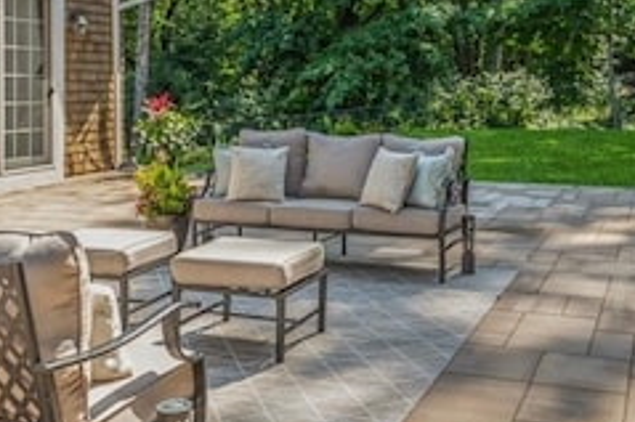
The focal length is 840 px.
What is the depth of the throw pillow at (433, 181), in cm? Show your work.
Edge pixels: (440, 153), (426, 208)
Real span ≈ 40.3 cm
Span in pixels = sqrt((440 - 426)^2 + (208 - 153)^2) = 57 px
Distance = focal length * real span / span in pixels = 840 * 40.3 / 57 = 593.9 cm
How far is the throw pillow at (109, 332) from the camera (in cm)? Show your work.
Edge pixels: (105, 283), (109, 382)
Real span ≈ 31.8 cm
Span in pixels = sqrt((109 - 105)^2 + (382 - 283)^2) = 99 px
Distance = focal length * real span / span in pixels = 840 * 31.8 / 99 = 269.8 cm
